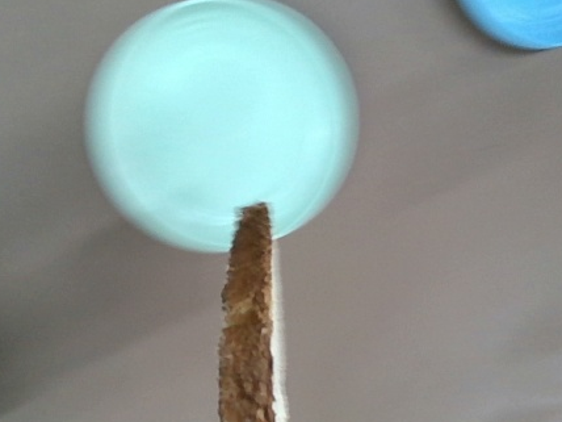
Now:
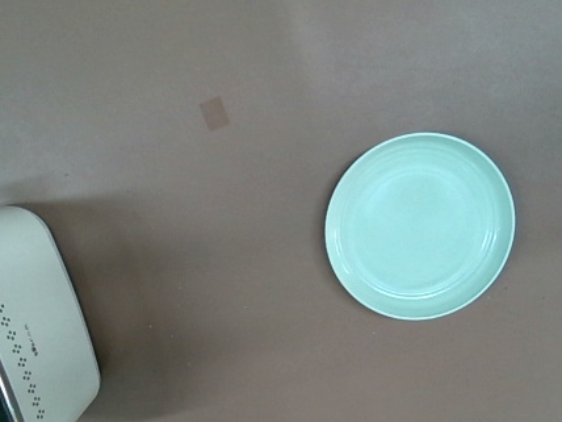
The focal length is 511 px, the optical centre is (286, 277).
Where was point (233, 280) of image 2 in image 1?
[12, 249]
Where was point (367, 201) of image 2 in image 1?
[149, 111]
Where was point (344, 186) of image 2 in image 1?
[110, 96]
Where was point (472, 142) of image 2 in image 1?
[268, 0]
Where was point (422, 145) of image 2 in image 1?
[199, 17]
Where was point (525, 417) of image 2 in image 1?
[403, 314]
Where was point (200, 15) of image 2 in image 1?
out of view
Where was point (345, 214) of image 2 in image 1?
[126, 135]
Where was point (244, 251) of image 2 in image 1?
[13, 210]
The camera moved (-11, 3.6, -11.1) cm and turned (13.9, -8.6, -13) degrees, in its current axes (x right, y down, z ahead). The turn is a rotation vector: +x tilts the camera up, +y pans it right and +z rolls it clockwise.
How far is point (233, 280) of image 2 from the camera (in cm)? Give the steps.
Same point in image 1: (12, 249)
Lens distortion: small
Without the rotation = (12, 249) rotated by (-13.9, 8.6, 13) degrees = (102, 322)
Shift in x = 102 - 233 = -131 px
Pixels from centre = 102 - 286 = -184 px
Depth = (focal length · move right - pixels from centre · move ahead) / shift = (511 · (-11) - (-184) · (-11.1)) / (-131) = (-5621 - 2042.4) / (-131) = -7663.4 / (-131) = 58.5 cm
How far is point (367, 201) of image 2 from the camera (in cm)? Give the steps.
Same point in image 1: (149, 111)
Lens distortion: small
Without the rotation = (149, 111) rotated by (-13.9, 8.6, 13) degrees = (257, 226)
Shift in x = 257 - 367 = -110 px
Pixels from centre = 257 - 286 = -29 px
Depth = (focal length · move right - pixels from centre · move ahead) / shift = (511 · (-11) - (-29) · (-11.1)) / (-110) = (-5621 - 321.9) / (-110) = -5942.9 / (-110) = 54.0 cm
